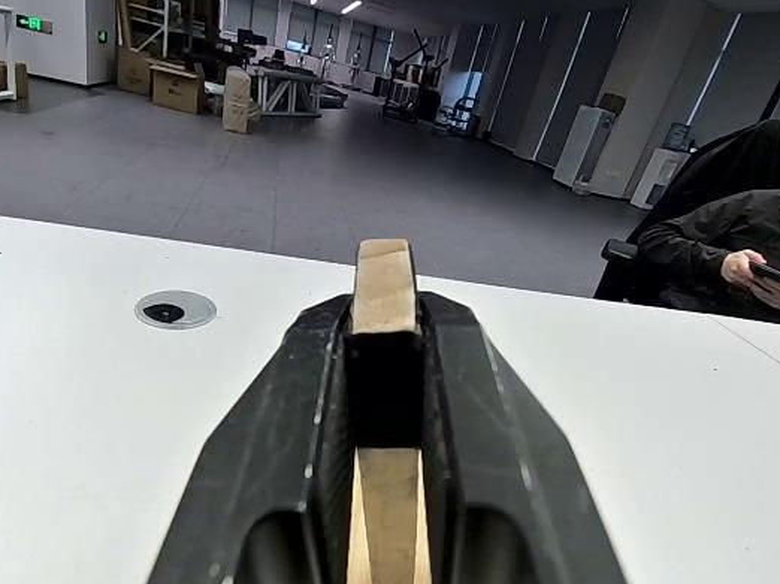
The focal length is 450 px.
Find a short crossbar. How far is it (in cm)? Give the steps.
Location: (384, 297)
Endpoints: (354, 287), (416, 287)
Apparent span = 416 − 354 = 62 px
Actual span ≈ 1.2 cm
Depth = focal length × actual span / apparent span = 450 × 1.2 / 62 = 8.7 cm
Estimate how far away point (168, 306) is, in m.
0.360
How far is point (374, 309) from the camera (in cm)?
8.1
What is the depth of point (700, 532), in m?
0.279
